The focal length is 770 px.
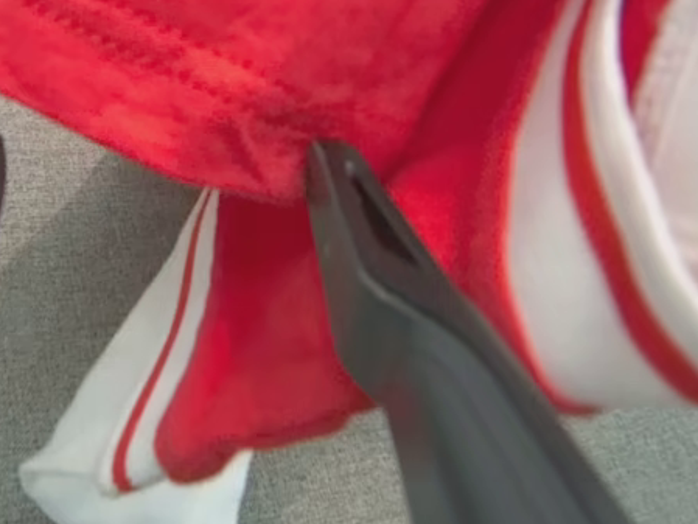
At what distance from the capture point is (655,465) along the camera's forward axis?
28.6 centimetres

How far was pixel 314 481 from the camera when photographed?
220 mm

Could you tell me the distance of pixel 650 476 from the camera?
0.283m

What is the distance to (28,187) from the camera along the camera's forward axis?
0.218 meters

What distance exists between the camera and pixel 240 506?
207 mm

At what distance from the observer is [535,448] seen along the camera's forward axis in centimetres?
7.8

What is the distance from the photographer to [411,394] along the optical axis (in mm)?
86

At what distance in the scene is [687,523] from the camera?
0.283 meters

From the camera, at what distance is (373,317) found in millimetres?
92
